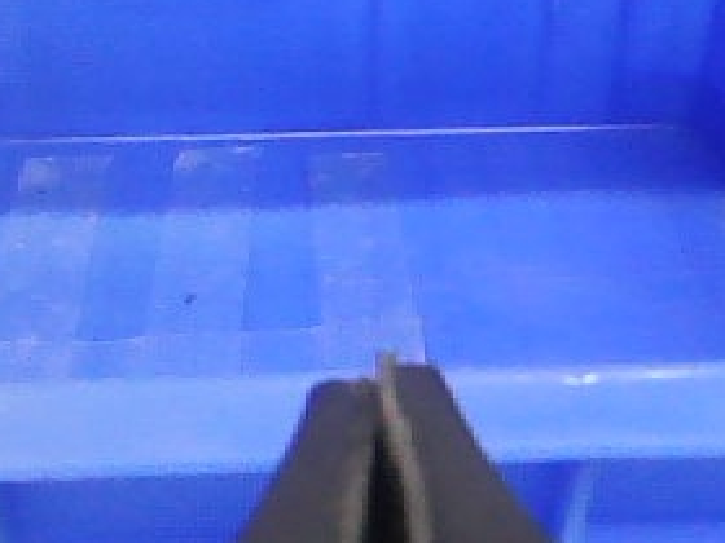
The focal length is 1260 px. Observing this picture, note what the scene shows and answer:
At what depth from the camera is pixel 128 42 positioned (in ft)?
1.44

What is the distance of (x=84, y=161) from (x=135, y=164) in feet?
0.06

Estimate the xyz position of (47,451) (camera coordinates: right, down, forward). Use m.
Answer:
(-0.035, 0.020, 0.145)

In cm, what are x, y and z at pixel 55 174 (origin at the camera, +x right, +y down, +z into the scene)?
(-10.8, -3.4, 44.7)

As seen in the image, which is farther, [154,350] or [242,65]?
[242,65]

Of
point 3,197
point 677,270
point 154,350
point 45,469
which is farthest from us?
point 3,197

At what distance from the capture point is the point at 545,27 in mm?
441

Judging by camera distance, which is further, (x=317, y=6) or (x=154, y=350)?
(x=317, y=6)

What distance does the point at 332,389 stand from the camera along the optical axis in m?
0.11

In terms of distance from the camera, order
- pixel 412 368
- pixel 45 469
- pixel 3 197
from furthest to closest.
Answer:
pixel 3 197 → pixel 45 469 → pixel 412 368

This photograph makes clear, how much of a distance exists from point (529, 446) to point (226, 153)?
1.059 ft

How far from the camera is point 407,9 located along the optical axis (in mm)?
435

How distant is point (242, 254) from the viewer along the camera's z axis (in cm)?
41.4

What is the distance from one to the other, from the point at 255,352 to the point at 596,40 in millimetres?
170

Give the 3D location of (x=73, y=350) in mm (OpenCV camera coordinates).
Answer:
(-85, 23, 381)

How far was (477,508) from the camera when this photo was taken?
9.1 centimetres

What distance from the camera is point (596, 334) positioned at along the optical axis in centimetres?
38.5

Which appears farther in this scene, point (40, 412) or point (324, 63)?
point (324, 63)

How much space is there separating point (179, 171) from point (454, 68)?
10.5cm

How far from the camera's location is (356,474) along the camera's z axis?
0.10 meters

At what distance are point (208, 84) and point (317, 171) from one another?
0.05 metres

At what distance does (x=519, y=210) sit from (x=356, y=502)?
34.6 cm

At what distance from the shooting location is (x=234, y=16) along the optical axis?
17.06 inches
